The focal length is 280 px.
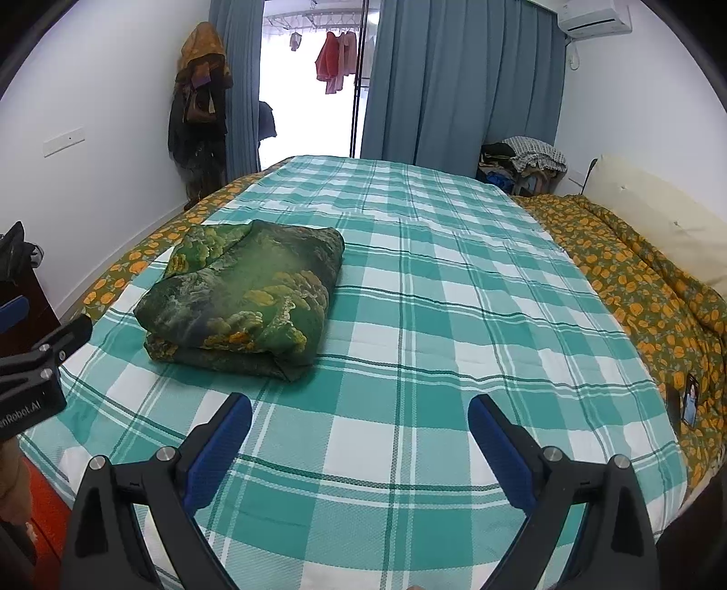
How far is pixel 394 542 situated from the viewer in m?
0.210

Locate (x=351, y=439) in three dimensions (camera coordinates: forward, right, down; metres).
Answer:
(0.302, -0.009, 0.147)

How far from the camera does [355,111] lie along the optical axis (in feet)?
6.775

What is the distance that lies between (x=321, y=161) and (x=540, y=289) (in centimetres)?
128.6

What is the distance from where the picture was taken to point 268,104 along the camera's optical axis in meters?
2.324

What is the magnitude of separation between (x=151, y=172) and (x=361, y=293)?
229.4cm

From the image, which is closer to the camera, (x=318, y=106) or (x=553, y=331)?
(x=553, y=331)

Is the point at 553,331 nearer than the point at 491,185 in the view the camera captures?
Yes

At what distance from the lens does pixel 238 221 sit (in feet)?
2.458

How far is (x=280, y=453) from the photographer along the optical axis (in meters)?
0.279

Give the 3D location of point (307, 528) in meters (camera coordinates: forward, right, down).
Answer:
(0.215, -0.051, 0.216)

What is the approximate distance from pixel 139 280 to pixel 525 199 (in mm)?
1845

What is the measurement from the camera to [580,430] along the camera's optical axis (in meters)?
0.317

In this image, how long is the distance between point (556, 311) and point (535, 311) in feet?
0.257

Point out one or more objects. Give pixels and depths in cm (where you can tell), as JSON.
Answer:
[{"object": "cream pillow", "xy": [654, 213]}, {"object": "orange-flowered quilt", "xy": [645, 282]}, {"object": "cover", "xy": [455, 318], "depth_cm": 49.9}]

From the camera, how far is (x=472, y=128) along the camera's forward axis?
5.758 feet

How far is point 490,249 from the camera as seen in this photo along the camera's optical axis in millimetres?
756

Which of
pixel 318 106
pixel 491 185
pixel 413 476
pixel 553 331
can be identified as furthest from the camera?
pixel 318 106
